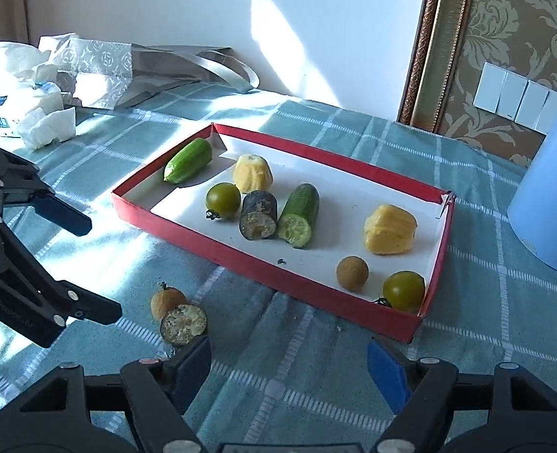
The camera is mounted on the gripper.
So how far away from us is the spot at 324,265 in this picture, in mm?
roughly 326 mm
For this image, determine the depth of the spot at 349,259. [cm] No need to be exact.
roughly 30 cm
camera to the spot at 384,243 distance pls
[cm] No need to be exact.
roughly 33 cm
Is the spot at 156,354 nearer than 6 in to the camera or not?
nope
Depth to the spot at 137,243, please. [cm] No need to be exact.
roughly 34 cm
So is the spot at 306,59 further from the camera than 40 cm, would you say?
yep
